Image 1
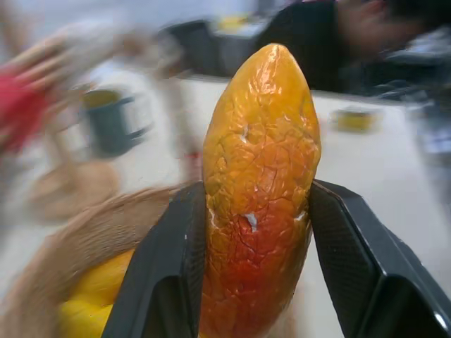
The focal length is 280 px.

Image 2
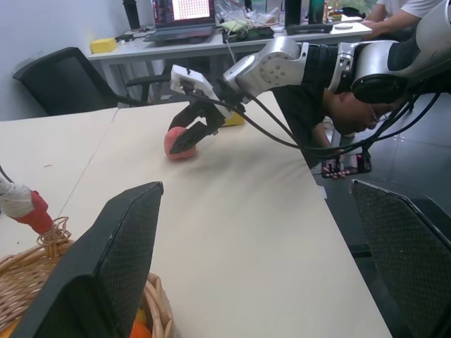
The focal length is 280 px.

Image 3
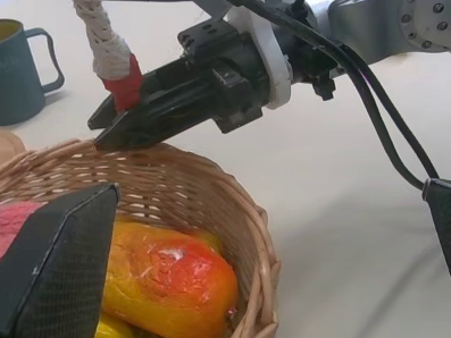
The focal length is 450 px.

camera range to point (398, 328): 28 centimetres.
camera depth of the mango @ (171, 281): 23 centimetres.
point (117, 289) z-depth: 23 centimetres.
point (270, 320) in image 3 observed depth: 18 centimetres.
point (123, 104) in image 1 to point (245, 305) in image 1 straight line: 46 centimetres.
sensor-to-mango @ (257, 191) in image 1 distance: 8 centimetres.
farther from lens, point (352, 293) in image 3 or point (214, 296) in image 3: Point (352, 293) in image 3.
